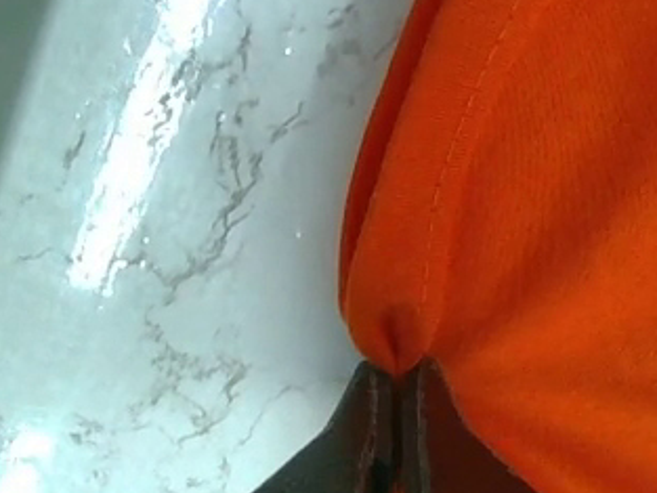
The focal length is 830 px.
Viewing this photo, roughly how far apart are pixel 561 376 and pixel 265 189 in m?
0.062

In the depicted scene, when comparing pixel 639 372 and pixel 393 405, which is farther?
pixel 639 372

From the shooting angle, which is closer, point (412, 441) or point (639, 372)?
point (412, 441)

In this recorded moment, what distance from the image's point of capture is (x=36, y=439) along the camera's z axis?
0.159 meters

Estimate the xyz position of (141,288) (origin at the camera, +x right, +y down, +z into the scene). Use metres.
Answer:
(-0.032, 0.007, 0.145)

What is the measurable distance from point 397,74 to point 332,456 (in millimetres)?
60

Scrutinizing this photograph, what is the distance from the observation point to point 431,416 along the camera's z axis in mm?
111

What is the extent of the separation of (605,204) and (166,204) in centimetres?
7.2

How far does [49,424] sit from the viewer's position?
0.516ft

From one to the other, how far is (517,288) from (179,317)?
0.194 feet

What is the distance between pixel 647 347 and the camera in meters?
0.141

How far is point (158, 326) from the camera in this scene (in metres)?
0.148

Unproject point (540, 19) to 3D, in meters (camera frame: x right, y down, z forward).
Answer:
(0.032, -0.034, 0.123)

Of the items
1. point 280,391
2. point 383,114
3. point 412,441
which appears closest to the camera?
point 412,441

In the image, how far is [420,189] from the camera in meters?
0.132

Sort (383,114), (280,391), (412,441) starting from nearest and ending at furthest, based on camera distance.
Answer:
(412,441)
(383,114)
(280,391)

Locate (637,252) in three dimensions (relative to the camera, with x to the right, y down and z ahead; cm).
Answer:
(5.2, 0.1, 13.4)

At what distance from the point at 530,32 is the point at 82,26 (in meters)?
0.067

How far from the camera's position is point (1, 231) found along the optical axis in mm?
142

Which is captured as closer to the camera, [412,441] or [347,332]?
[412,441]

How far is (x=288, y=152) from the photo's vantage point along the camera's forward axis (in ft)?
0.442

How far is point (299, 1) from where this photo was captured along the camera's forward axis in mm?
125

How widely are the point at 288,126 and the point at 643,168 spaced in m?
0.057
